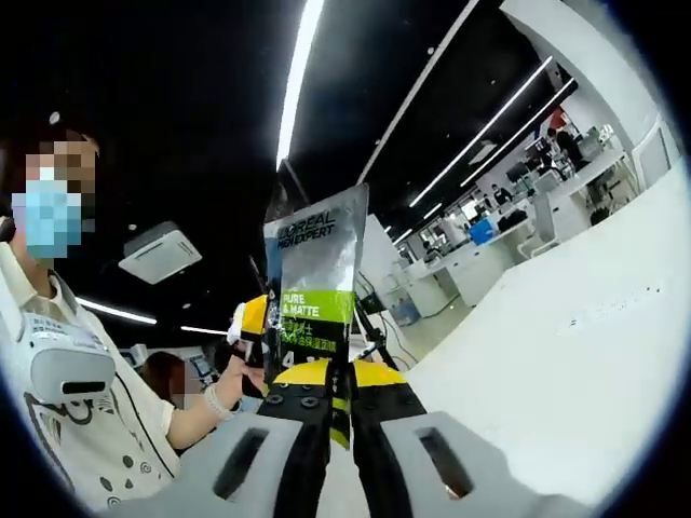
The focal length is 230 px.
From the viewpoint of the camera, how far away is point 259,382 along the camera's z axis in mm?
243

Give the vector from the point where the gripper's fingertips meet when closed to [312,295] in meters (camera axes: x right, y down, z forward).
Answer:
(-0.029, -0.034, 0.011)

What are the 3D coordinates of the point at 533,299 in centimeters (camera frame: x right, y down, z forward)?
(56.7, 11.7, 49.2)

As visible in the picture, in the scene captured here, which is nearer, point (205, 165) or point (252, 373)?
point (252, 373)

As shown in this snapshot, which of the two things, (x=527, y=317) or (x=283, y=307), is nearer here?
(x=283, y=307)

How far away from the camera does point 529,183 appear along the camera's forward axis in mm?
3594

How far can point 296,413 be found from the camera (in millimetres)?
66

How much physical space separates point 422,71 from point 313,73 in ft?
4.26

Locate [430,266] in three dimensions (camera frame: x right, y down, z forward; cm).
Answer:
(154.9, 10.8, 381.9)

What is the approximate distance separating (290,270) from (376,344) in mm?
642

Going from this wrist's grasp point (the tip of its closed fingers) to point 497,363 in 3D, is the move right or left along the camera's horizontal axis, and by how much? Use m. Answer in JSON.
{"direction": "right", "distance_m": 0.329}

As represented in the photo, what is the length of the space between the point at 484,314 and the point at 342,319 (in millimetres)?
761

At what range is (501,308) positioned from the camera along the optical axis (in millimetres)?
617

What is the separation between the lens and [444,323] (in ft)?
9.46

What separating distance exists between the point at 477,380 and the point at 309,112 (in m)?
2.57

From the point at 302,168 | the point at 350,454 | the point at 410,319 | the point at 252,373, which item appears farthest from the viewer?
the point at 410,319

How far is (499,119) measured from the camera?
133.90 inches

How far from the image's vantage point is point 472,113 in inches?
119.44

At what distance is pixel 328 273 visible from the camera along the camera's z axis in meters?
0.14

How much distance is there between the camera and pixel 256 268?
1.51 m

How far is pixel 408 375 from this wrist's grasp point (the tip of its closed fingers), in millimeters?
604

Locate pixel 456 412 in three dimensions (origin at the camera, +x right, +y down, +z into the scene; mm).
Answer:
(215, 289, 321)

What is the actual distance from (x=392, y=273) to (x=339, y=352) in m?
4.18

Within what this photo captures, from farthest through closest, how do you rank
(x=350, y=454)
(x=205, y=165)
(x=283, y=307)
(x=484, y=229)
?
(x=484, y=229)
(x=205, y=165)
(x=350, y=454)
(x=283, y=307)

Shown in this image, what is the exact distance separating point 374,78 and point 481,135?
3255 mm

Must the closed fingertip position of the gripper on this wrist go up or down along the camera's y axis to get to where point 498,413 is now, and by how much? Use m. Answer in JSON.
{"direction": "down", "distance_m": 0.195}

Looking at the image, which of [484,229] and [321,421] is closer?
[321,421]
